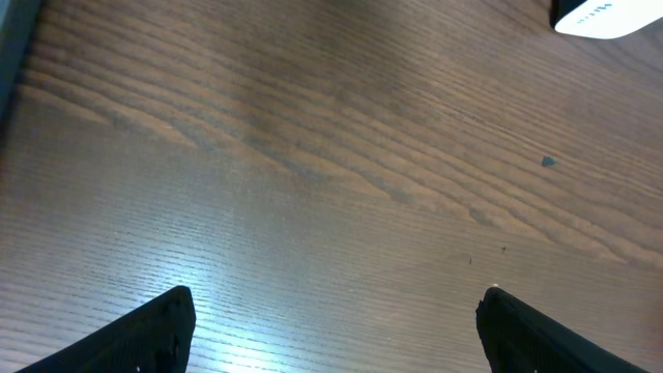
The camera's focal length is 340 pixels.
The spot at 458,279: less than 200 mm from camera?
no
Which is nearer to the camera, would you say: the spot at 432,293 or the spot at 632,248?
the spot at 432,293
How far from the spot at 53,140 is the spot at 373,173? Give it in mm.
235 mm
